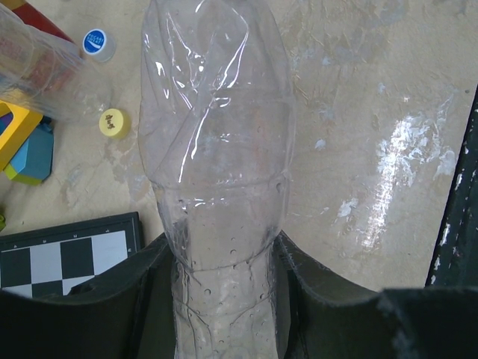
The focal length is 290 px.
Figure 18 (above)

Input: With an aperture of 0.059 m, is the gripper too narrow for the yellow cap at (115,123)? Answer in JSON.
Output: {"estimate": false}
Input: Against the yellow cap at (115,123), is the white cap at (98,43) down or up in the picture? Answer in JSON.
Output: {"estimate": "up"}
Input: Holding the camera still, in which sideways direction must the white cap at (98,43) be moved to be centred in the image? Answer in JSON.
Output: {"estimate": "right"}
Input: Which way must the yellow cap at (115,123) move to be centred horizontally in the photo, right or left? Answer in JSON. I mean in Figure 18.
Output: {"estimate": "right"}
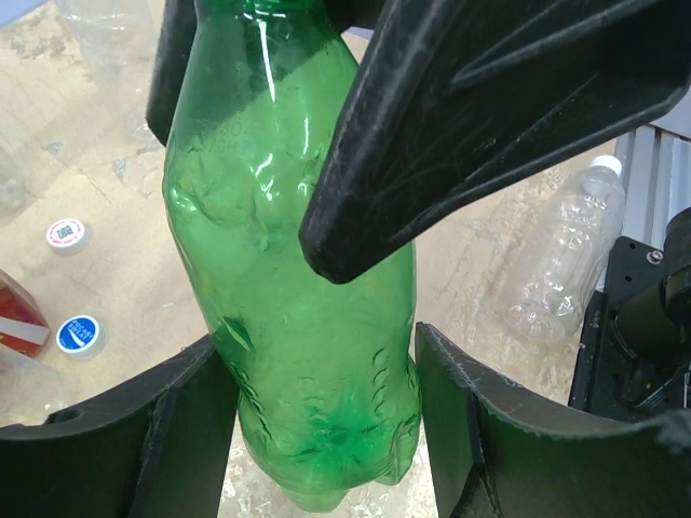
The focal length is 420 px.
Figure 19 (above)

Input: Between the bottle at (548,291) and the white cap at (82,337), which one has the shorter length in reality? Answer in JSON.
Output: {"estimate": "white cap"}
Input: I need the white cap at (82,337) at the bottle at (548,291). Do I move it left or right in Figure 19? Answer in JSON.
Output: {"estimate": "right"}
